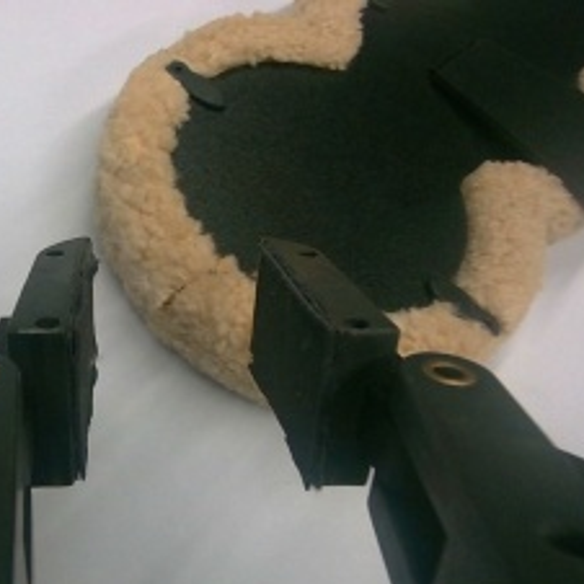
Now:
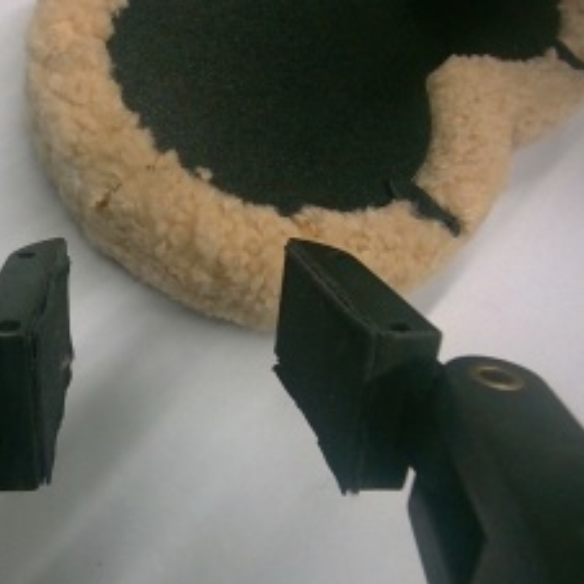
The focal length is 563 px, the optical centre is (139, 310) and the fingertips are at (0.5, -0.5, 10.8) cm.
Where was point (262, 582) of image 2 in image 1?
out of view
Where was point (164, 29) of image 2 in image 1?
[221, 141]
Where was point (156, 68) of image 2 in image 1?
[216, 178]
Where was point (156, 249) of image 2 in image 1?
[216, 346]
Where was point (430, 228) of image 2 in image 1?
[471, 329]
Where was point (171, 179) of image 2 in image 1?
[232, 283]
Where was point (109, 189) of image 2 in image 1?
[174, 290]
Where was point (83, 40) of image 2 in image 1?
[151, 153]
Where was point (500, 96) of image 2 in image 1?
[533, 201]
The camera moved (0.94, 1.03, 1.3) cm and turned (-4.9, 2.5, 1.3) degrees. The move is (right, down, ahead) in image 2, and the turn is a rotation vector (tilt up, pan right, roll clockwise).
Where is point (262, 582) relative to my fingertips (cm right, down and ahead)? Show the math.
Match in image 1: out of view, so can't triangulate
Depth by eye: about 12.9 cm
Right of the camera = (x - centre x) * depth / focal length = (262 - 139) * 12.9 / 563 = 2.8 cm
Down from the camera = (y - centre y) * depth / focal length = (582 - 310) * 12.9 / 563 = 6.2 cm
Offset = (right, down, depth) - fingertips = (2.8, 6.2, 12.9) - (0.5, -0.5, 10.8) = (2.3, 6.7, 2.1) cm
Would the fingertips close on that exact spot? no
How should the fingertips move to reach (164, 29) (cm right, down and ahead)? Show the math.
Match in image 1: (221, 141)
Lens distortion: small
Without the rotation = (221, 141) rotated by (4.9, -2.5, -1.3) degrees = (194, 86)
Disparity in y = 86 - 29 = 57 px
Pixels from centre = 86 - 310 = -224 px
Depth = (focal length * move down - pixels from centre * move ahead) / disparity = (563 * 1.03 - (-224) * 1.3) / 57 = (579.89 - (-291.2)) / 57 = 871.09 / 57 = 15.3 cm
Right of the camera = (x - centre x) * depth / focal length = (164 - 139) * 15.3 / 563 = 0.7 cm
Down from the camera = (y - centre y) * depth / focal length = (29 - 310) * 15.3 / 563 = -7.6 cm
Offset = (right, down, depth) - fingertips = (0.7, -7.6, 15.3) - (0.5, -0.5, 10.8) = (0.2, -7.1, 4.5) cm
Would the fingertips close on that exact spot? no
